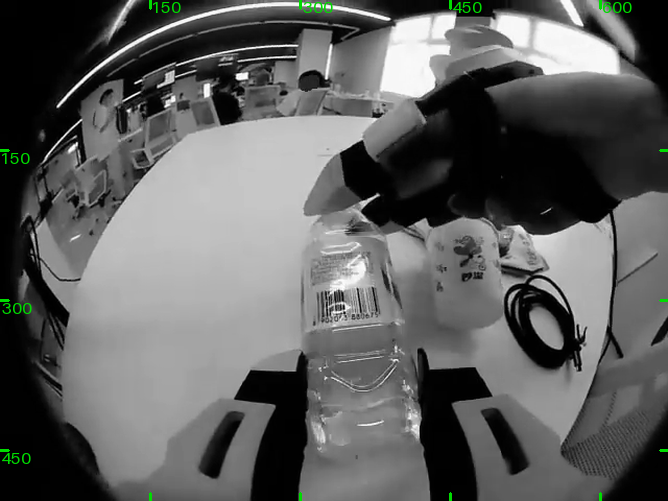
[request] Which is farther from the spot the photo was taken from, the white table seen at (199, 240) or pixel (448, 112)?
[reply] My answer is the white table seen at (199, 240).
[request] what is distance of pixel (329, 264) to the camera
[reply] Pixel (329, 264) sits about 11.3 centimeters away.
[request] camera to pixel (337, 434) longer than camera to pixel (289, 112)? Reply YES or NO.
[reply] NO
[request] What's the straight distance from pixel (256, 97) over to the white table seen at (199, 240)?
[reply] Straight line: 303.9 centimeters.
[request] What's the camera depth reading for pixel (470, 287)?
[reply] Somewhere near 13.5 centimeters.
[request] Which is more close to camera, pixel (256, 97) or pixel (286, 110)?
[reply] Pixel (286, 110) is nearer.
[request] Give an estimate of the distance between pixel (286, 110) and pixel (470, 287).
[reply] Straight line: 208.7 centimeters.
